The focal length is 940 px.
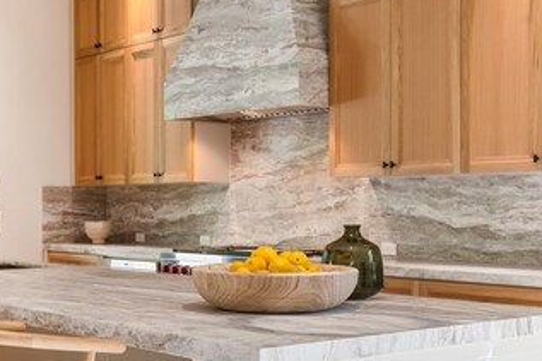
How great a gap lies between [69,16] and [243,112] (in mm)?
2205

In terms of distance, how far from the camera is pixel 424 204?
520 cm

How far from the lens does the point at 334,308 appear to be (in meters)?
2.54

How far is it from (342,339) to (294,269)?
0.47m

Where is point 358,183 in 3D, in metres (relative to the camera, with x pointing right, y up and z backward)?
(0.51, -0.02, -5.55)

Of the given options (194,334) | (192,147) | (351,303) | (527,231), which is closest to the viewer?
(194,334)

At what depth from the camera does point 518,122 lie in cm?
440

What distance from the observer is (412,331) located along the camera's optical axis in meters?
2.15

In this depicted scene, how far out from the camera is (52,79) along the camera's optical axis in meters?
7.03

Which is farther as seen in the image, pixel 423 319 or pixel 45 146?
pixel 45 146

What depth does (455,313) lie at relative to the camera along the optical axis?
2.47 m

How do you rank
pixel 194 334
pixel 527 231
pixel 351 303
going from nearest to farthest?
pixel 194 334 < pixel 351 303 < pixel 527 231

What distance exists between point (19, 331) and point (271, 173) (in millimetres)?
3754

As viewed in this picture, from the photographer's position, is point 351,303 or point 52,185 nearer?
point 351,303

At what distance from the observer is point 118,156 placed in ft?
21.9

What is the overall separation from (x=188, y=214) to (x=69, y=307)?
13.6ft

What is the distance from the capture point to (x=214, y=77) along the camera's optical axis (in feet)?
18.3

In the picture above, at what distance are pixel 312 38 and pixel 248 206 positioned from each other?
1477 millimetres

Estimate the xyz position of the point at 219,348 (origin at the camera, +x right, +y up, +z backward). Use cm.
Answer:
(-11, -35, -194)

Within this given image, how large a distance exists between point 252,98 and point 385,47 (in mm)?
845

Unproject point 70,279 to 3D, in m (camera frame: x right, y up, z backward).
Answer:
(-0.75, -0.37, -3.50)

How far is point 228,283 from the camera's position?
7.90ft

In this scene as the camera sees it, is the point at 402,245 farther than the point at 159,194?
No
